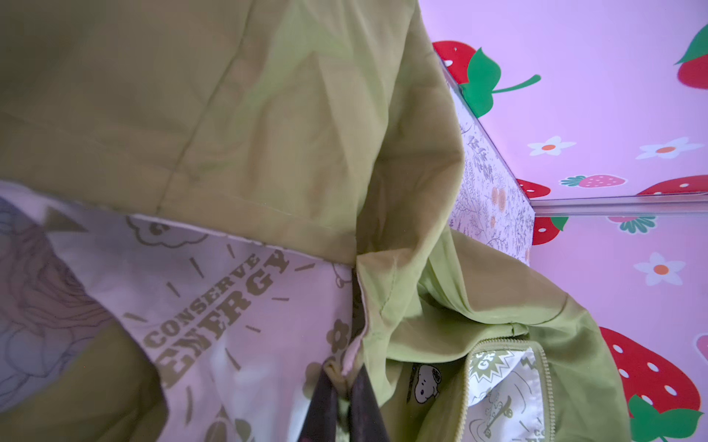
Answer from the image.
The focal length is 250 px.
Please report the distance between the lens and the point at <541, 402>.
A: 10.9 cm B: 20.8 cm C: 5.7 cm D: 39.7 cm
B
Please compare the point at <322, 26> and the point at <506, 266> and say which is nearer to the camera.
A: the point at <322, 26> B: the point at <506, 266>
A
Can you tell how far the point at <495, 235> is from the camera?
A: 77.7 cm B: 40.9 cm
B
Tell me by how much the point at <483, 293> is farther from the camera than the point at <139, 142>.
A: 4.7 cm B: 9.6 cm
B
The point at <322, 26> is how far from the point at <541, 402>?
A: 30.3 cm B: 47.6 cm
A
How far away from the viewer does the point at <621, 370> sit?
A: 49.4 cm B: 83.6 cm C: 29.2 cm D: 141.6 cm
A
